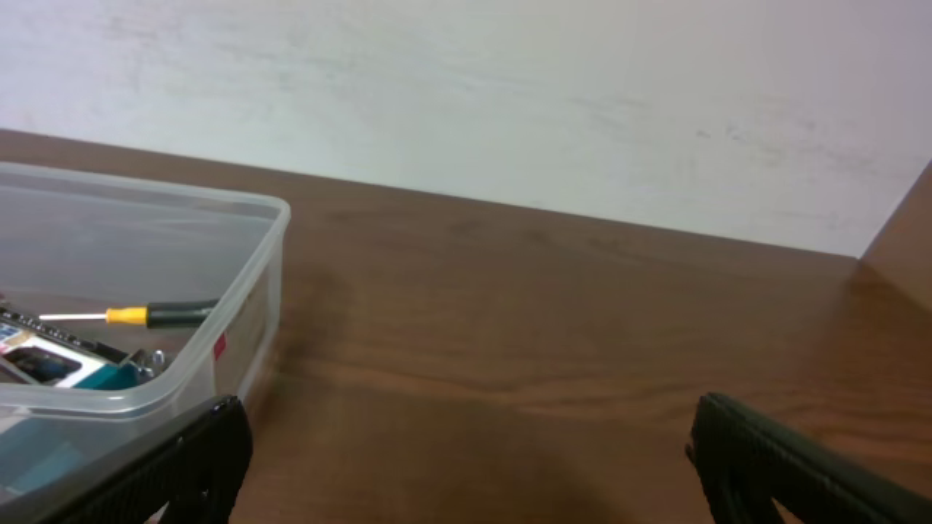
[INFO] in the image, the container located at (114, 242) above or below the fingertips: above
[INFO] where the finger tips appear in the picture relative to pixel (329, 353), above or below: below
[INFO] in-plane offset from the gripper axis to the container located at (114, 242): 9.7 inches left / 2.1 inches down
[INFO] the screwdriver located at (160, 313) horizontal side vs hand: left
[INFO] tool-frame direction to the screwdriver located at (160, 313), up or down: down
